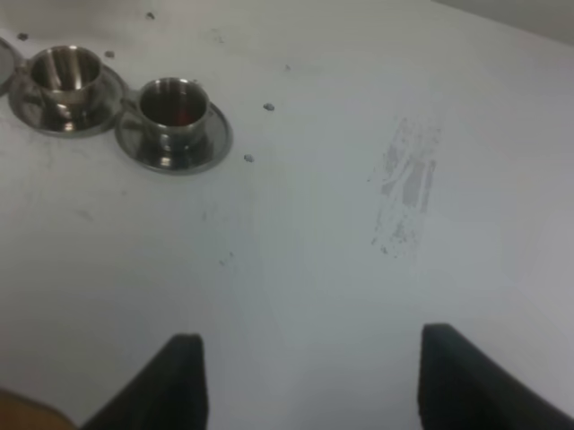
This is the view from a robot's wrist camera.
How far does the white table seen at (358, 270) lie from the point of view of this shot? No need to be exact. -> about 42 centimeters
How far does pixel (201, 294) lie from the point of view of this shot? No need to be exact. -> about 39 centimeters
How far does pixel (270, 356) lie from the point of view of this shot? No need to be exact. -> about 37 centimeters
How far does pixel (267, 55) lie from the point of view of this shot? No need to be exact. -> about 56 centimeters
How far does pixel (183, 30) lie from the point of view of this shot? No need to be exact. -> about 56 centimeters
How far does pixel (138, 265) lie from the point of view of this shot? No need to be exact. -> about 39 centimeters
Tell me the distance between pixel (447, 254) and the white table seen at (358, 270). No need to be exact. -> about 8 centimeters
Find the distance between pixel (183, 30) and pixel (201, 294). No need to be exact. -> about 30 centimeters
